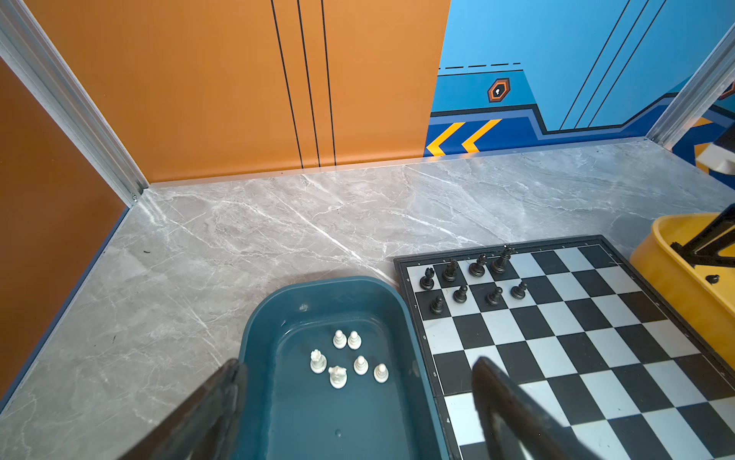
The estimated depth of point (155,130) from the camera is 47.5 centimetres.
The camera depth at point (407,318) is 25.4 centimetres.
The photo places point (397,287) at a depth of 35.4 centimetres.
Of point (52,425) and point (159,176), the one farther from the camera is point (159,176).
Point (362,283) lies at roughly 28.6 centimetres from the camera.
